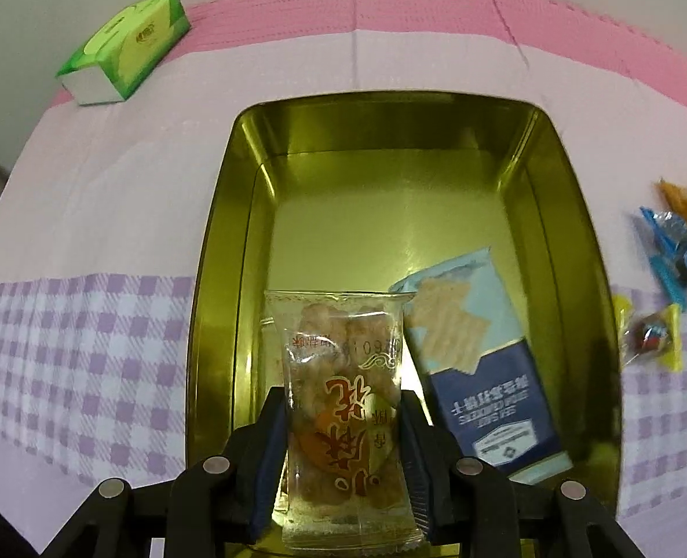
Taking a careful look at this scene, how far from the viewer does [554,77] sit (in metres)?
0.238

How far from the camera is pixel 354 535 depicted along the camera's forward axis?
0.093m

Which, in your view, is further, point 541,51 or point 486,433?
point 541,51

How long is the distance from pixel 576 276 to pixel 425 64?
0.204 metres

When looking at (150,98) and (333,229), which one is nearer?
(333,229)

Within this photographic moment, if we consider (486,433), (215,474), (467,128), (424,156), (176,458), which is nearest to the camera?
(215,474)

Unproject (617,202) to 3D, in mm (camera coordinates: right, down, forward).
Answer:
(190, -57, 190)

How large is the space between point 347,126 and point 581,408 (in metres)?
0.198

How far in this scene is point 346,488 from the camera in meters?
0.097

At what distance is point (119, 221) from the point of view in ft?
0.715

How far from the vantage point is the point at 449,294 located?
6.36 inches

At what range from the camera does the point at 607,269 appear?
0.174 m

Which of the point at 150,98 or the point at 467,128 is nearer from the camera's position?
the point at 467,128

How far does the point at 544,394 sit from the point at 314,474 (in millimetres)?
110

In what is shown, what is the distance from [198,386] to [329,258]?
0.096 meters

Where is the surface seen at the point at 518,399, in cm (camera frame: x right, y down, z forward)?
(7.9, 5.3, 14.0)

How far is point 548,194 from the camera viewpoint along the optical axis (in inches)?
6.92

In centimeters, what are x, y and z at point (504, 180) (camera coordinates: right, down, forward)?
(10.0, -6.2, 20.0)

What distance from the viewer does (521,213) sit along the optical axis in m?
0.192

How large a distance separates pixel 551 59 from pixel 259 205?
0.299 m

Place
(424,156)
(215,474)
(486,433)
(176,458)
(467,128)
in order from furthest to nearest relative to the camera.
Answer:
(424,156) > (467,128) > (176,458) > (486,433) > (215,474)

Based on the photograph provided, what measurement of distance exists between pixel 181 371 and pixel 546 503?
7.07 inches

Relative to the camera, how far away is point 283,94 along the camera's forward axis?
9.67 inches
